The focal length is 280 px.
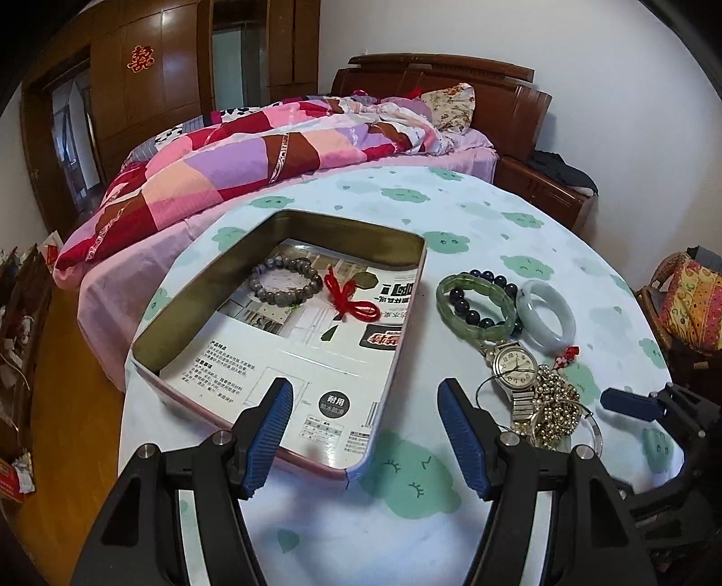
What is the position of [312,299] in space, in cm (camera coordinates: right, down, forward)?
(-4.2, -0.9, 22.7)

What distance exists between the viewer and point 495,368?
0.568 feet

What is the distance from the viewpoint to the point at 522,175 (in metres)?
1.150

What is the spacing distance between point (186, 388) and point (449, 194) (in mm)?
413

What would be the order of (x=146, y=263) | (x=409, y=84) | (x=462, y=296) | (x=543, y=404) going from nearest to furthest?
1. (x=543, y=404)
2. (x=462, y=296)
3. (x=146, y=263)
4. (x=409, y=84)

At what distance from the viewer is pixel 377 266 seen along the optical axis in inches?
10.30

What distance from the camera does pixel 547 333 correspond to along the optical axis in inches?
7.43

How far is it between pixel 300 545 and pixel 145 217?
2.608 feet

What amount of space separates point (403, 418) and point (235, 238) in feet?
0.833

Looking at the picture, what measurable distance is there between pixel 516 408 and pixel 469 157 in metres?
1.348

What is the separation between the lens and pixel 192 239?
61.6cm

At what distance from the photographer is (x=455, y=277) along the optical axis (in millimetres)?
228

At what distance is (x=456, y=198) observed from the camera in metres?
0.377

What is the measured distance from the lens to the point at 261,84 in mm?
2145

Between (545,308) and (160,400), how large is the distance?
1.113 ft

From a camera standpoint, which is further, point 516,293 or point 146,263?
point 146,263

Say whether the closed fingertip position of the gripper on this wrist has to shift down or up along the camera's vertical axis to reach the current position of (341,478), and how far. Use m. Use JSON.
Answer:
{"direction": "down", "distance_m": 0.034}

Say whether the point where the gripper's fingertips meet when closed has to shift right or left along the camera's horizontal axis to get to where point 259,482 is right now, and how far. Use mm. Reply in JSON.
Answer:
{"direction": "left", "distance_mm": 32}

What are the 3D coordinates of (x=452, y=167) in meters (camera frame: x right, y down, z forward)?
(0.398, -0.642, 1.080)

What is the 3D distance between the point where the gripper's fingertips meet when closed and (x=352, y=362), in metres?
0.055

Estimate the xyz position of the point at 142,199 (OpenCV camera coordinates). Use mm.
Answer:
(-619, -314, 546)

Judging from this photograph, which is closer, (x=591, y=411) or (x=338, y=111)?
(x=591, y=411)

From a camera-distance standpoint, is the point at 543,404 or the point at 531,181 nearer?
the point at 543,404

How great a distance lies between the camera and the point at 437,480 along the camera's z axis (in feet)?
0.429

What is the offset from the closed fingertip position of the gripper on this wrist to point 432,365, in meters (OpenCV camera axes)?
(0.048, 0.004, 0.059)

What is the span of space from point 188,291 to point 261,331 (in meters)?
0.063

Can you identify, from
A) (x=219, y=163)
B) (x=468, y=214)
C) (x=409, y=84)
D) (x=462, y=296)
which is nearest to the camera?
(x=462, y=296)
